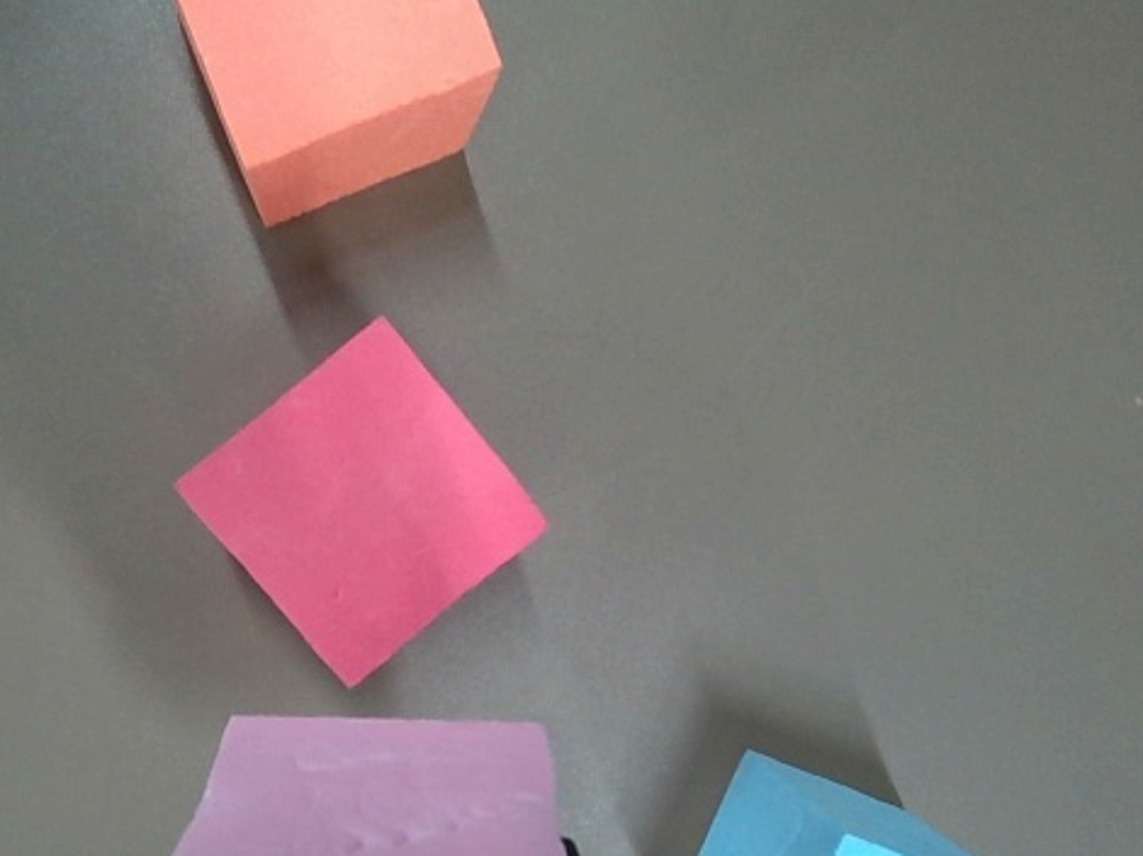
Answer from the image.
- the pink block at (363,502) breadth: 2 inches
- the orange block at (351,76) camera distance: 8 inches
